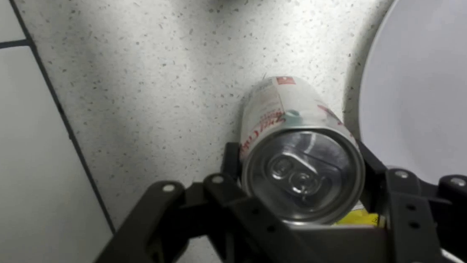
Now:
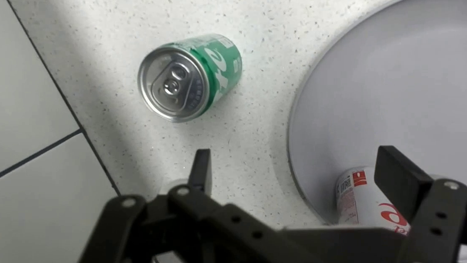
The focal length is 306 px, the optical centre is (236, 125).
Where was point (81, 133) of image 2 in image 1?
[28, 47]
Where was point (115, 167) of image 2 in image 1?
[78, 107]
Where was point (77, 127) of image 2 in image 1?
[22, 36]
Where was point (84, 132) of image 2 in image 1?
[32, 46]
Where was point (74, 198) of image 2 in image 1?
[8, 140]
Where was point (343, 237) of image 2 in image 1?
on the gripper
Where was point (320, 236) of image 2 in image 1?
on the gripper
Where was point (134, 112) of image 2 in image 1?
[123, 20]
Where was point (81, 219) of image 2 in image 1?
[17, 176]
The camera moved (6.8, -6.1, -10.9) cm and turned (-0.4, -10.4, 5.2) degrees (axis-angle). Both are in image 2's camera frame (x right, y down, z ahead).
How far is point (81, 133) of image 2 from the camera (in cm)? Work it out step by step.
Match in image 1: (28, 47)
Lens distortion: small
Corrected for the turn = (28, 47) rotated by (0.4, 10.4, -5.2) degrees = (95, 67)
Shift in y = 67 − 133 = -66 px
Pixels from centre = 67 − 125 = -58 px
Depth = (focal length × move down − pixels from centre × move ahead) / shift = (306 × (-6.1) − (-58) × (-10.9)) / (-66) = (-1866.6 − 632.2) / (-66) = -2498.8 / (-66) = 37.9 cm
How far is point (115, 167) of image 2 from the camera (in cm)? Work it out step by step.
Match in image 1: (78, 107)
Lens distortion: small
Corrected for the turn = (78, 107) rotated by (0.4, 10.4, -5.2) degrees = (142, 117)
Shift in y = 117 − 167 = -50 px
Pixels from centre = 117 − 125 = -8 px
Depth = (focal length × move down − pixels from centre × move ahead) / shift = (306 × (-6.1) − (-8) × (-10.9)) / (-50) = (-1866.6 − 87.2) / (-50) = -1953.8 / (-50) = 39.1 cm
